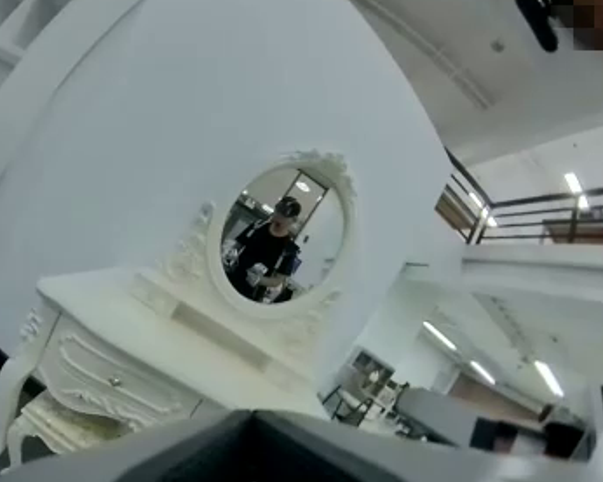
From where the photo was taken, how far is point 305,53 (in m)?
1.044

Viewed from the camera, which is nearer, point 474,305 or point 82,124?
point 82,124

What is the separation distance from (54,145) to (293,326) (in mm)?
1181

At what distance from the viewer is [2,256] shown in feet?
2.088

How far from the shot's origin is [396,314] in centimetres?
405.1

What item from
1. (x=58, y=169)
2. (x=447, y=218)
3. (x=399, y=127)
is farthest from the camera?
(x=447, y=218)

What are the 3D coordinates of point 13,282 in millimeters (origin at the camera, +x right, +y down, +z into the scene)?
(-1128, 127, 649)

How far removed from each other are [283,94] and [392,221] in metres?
0.675

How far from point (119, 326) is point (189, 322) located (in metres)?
0.292

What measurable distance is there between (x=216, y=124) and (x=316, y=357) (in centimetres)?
96.1

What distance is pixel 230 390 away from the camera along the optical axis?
1.874ft

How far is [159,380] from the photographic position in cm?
47.3

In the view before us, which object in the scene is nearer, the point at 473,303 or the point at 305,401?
the point at 305,401

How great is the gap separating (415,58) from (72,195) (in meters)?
5.362

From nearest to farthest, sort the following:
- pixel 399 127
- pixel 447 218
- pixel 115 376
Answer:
pixel 115 376, pixel 399 127, pixel 447 218

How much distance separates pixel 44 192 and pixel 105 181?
269mm

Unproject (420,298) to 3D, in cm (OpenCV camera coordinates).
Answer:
(198.5, 89.4, 421.9)

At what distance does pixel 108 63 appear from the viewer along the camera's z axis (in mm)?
804

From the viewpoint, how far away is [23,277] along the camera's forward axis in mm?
667

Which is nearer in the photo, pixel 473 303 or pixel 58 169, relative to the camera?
pixel 58 169

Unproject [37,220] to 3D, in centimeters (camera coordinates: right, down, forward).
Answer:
(-98.4, -12.0, 69.7)

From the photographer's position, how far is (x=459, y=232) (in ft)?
10.724

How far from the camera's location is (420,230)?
1173 millimetres
